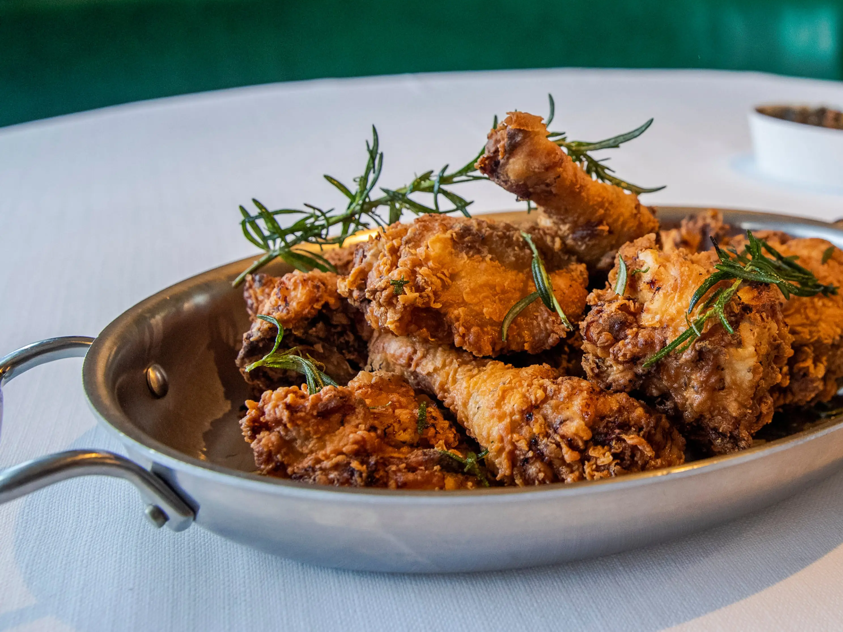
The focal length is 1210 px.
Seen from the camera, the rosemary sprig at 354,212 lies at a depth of 51.0 centimetres.
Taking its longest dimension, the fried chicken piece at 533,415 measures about 11.8 centimetres.
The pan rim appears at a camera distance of 38.8 centimetres.
